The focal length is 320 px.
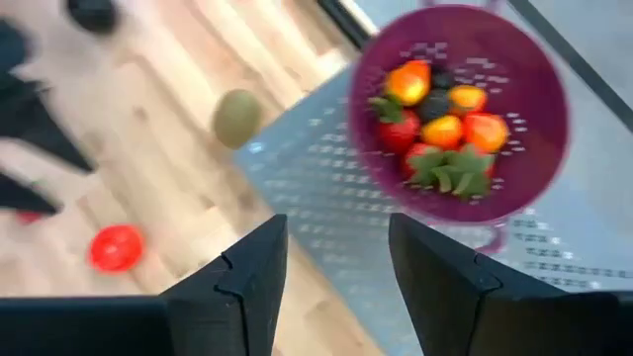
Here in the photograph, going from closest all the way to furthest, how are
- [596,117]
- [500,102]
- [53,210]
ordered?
[500,102] < [53,210] < [596,117]

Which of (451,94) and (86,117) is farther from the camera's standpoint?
(86,117)

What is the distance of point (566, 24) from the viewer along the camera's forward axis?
4.618 ft

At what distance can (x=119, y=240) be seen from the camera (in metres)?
0.350

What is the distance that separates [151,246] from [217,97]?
202 millimetres

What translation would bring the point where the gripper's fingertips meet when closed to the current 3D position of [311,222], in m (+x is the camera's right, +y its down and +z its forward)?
(-0.013, 0.020, 0.158)

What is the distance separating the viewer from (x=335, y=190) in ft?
0.891

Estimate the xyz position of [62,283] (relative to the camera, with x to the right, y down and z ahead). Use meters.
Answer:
(-0.296, 0.127, 0.377)

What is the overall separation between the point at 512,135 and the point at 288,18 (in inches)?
12.73

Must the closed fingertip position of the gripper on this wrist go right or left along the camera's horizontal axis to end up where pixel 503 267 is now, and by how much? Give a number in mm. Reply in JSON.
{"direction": "right", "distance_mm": 30}

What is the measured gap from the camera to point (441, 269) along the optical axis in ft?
0.240

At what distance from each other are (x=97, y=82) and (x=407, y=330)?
457mm

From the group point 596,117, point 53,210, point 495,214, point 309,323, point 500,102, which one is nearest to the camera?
point 495,214

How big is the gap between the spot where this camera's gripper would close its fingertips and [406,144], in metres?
0.152

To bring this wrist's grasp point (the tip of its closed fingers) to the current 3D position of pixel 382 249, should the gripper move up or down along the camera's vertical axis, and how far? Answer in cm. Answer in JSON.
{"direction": "down", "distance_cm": 4.2}

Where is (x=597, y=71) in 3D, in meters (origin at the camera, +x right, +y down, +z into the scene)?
(1.219, -0.448, 1.378)

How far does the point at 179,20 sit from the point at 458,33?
14.18 inches

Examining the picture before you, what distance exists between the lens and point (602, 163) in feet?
4.308

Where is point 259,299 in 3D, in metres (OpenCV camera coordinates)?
(-0.012, 0.027, 0.072)

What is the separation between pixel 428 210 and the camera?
207mm

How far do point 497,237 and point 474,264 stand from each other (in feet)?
0.514

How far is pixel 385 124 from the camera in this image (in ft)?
0.794

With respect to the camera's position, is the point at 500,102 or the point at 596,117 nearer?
the point at 500,102

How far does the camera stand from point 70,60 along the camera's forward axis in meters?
0.415

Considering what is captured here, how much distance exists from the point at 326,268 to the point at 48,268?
346 millimetres

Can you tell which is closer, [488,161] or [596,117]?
[488,161]

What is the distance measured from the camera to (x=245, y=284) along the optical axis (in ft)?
0.205
